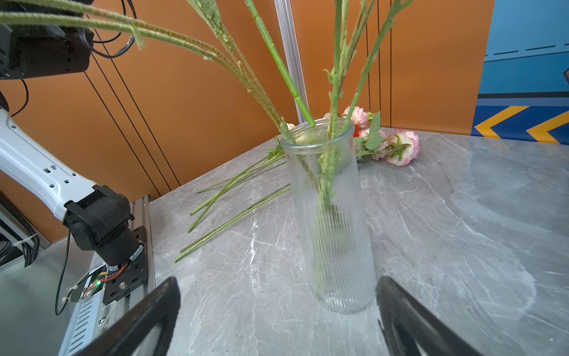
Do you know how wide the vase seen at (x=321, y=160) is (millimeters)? Around 68 mm
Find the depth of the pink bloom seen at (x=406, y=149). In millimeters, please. Around 428 mm
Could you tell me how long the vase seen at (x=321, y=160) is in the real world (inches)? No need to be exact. Around 8 in
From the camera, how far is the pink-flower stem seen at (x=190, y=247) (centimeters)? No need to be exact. Around 41 cm
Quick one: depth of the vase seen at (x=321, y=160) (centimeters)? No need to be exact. Around 17 cm
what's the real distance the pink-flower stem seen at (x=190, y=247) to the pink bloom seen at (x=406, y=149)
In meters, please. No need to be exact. Around 0.49 m
